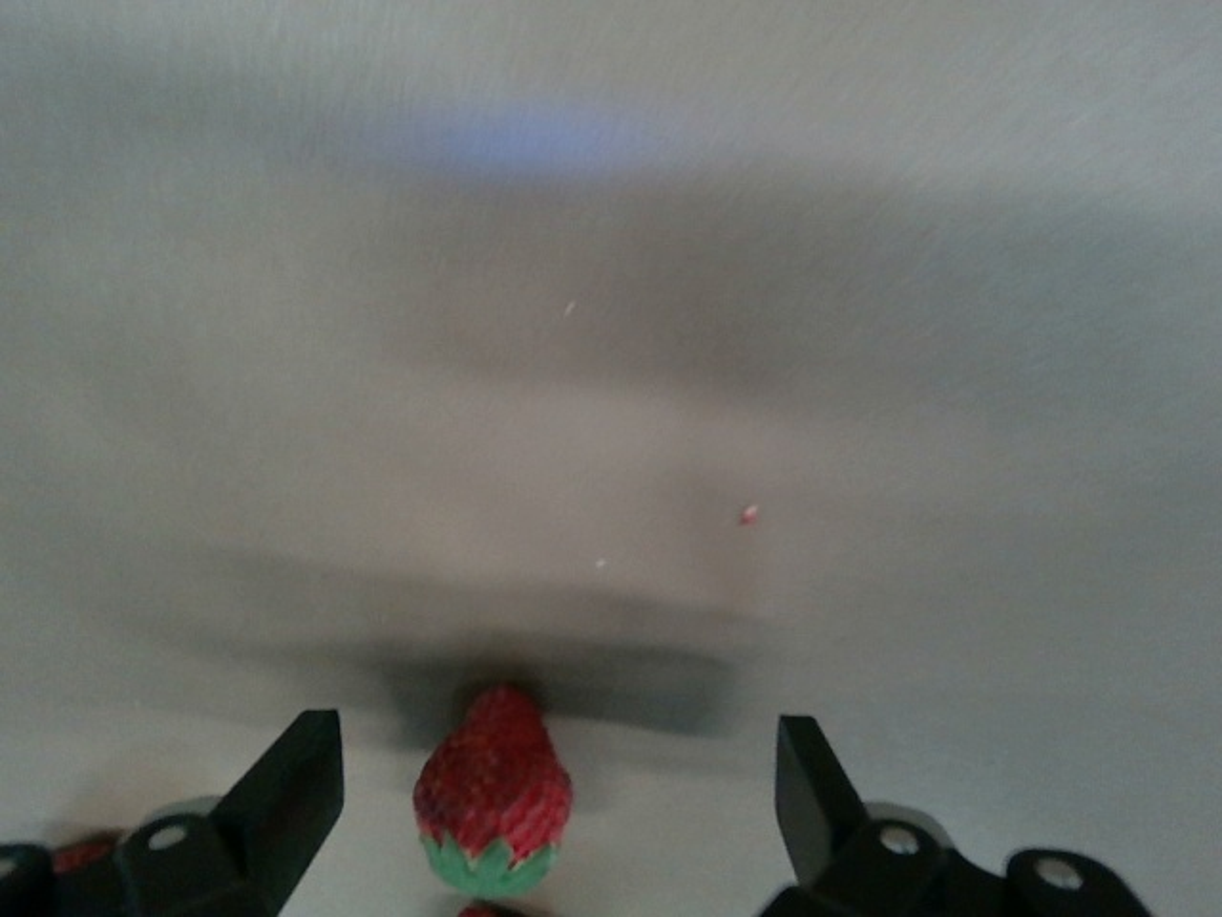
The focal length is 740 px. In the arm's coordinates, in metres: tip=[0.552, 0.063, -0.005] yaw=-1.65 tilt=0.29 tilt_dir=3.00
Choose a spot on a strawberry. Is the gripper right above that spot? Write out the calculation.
Strawberry: pixel (493, 788)
Spot straight below the gripper: (567, 730)
Offset right in the picture ≈ -0.014 m
Offset up in the picture ≈ 0.006 m, after correcting for the viewing angle (in raw pixels, the point is below the landing spot)
Picture right, in the arm's axes = (cos(yaw), sin(yaw)) = (cos(-1.65), sin(-1.65)) = (-0.079, -0.997)
Picture up, in the arm's axes = (-sin(yaw), cos(yaw)) = (0.997, -0.079)
Move = offset right × picture right + offset up × picture up = -0.014 × (-0.079, -0.997) + 0.006 × (0.997, -0.079) = (0.007, 0.013) m
Target = tip + move = (0.552, 0.063) + (0.007, 0.013) = (0.559, 0.076) m
Distance to move = √(0.007² + 0.013²) = 0.015 m
Lined up (within 0.02 m)? 0.015 < 0.02, so yes
